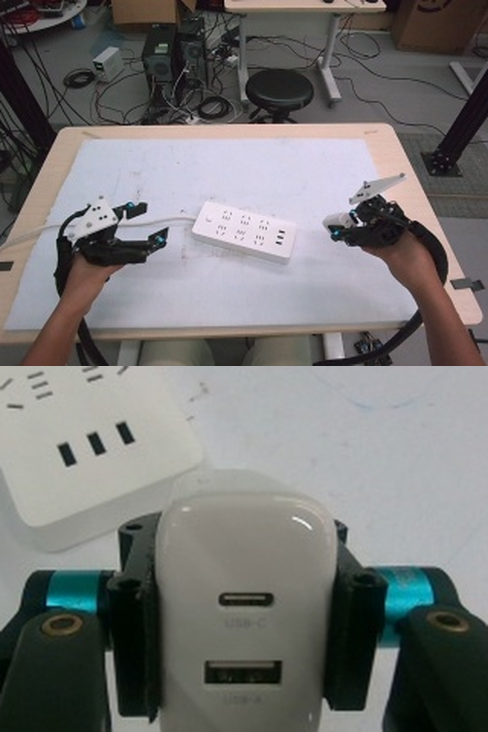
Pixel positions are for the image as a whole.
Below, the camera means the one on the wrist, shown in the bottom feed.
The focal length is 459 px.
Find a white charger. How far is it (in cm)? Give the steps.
Location: (244, 630)
Endpoints: (160, 627), (327, 627)
Size in pixels = 327 − 160 = 167 px
Real size ≈ 3.3 cm
Depth = focal length × real size ÷ size in pixels = 459 × 3.3 ÷ 167 = 9.1 cm
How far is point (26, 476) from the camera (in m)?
0.199
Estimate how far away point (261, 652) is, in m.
0.092
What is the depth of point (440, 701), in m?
0.062
